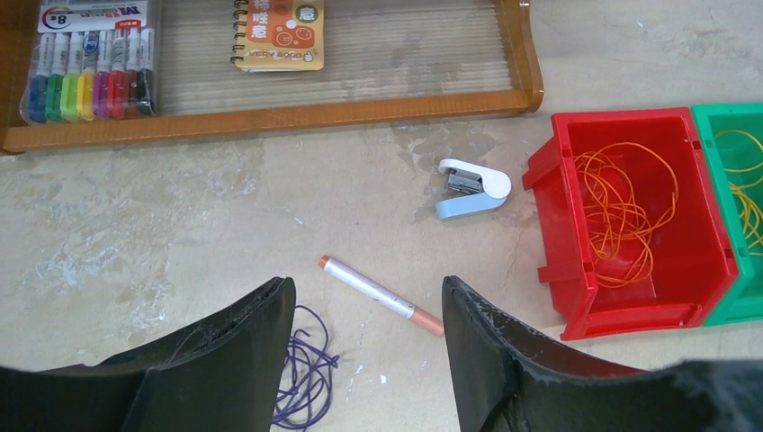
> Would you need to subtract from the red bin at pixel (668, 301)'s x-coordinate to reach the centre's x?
Yes
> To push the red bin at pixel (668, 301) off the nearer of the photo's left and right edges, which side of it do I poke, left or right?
Left
